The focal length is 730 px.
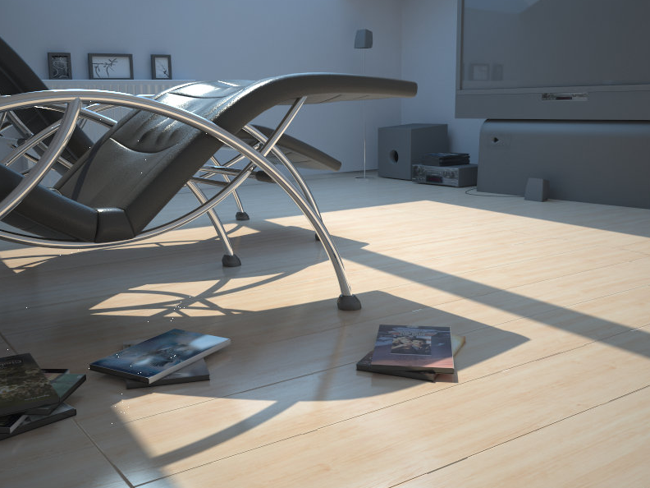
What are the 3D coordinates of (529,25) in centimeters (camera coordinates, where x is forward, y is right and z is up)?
(465, 129, 138)

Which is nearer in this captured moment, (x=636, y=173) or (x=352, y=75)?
(x=352, y=75)

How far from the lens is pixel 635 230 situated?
3.53m

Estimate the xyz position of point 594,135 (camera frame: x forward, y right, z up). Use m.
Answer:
(4.38, 1.60, 0.65)

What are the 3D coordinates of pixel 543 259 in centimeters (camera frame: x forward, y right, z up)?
(293, 87, -6)

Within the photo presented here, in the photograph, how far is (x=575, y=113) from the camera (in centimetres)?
448

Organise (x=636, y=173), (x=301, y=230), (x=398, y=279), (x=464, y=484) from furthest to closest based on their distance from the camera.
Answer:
1. (x=636, y=173)
2. (x=301, y=230)
3. (x=398, y=279)
4. (x=464, y=484)

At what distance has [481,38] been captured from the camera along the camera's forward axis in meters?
4.94

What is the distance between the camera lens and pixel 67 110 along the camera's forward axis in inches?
65.7

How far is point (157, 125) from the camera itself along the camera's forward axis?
2.26 metres

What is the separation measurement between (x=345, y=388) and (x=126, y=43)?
13.0 feet

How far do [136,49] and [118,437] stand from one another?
4057 millimetres

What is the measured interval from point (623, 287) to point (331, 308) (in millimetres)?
1004

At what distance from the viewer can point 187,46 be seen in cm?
518

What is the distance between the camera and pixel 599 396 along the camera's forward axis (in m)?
1.59

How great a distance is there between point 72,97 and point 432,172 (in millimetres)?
4028

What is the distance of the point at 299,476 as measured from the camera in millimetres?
1254

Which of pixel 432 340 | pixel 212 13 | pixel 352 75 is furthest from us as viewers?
pixel 212 13

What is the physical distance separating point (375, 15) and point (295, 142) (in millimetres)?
3246

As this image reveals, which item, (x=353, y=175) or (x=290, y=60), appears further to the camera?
(x=353, y=175)

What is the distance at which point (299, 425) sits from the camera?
1447mm

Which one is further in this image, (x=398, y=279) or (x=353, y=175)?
(x=353, y=175)

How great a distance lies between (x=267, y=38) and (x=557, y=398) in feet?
14.8
